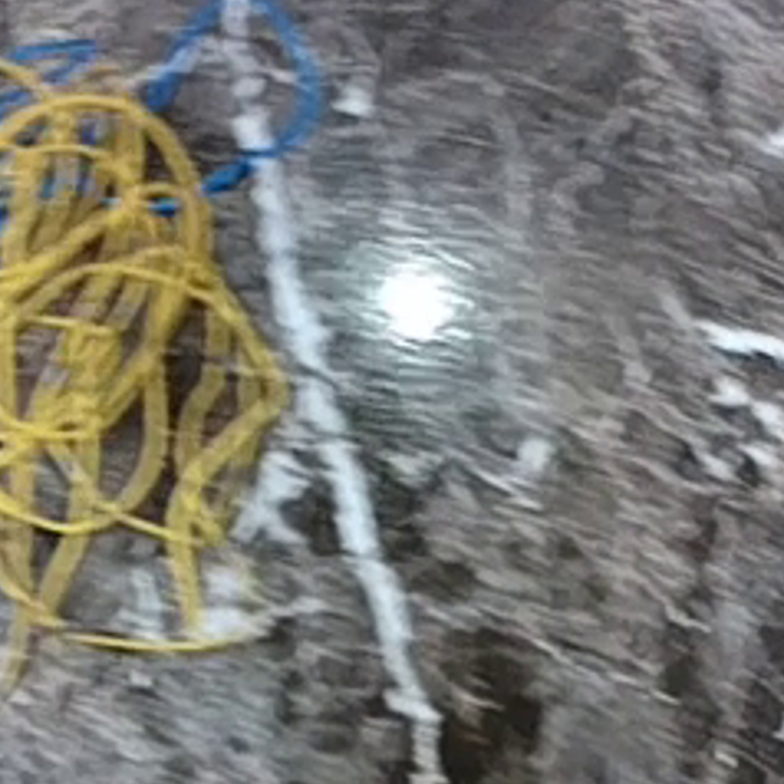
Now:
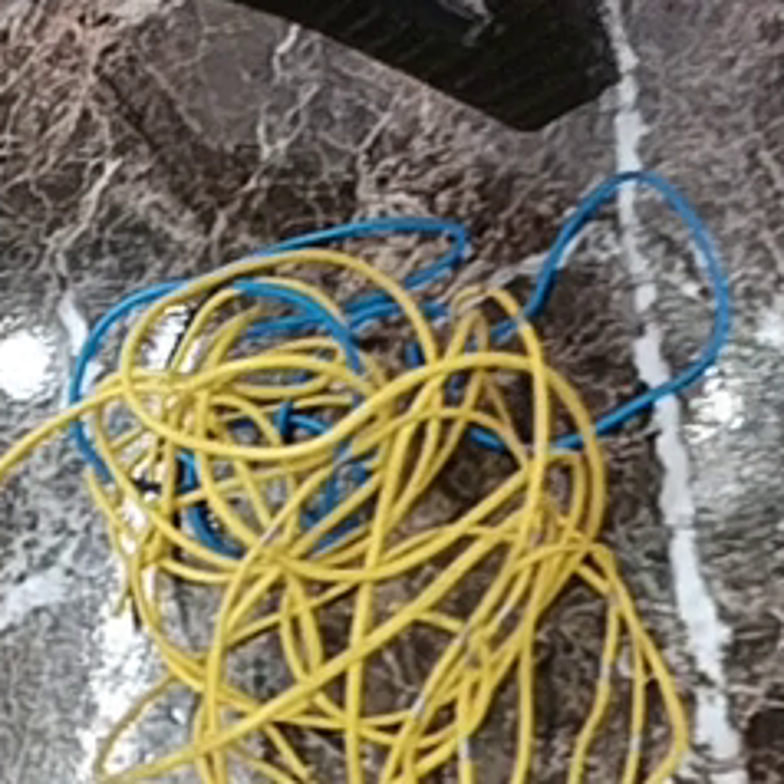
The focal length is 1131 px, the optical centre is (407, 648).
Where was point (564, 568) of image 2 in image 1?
[178, 288]
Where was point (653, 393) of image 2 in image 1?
[257, 157]
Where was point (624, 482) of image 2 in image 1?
[234, 226]
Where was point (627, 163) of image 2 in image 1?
out of view
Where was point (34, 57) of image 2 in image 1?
out of view
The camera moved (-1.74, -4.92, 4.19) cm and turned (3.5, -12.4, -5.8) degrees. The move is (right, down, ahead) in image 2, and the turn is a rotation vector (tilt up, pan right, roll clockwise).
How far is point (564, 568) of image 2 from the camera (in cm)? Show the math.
Match in image 1: (178, 288)
Lens distortion: too large to triangulate
Estimated depth: about 19.4 cm
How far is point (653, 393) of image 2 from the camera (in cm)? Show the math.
Match in image 1: (257, 157)
Lens distortion: too large to triangulate
Estimated depth: about 20.2 cm
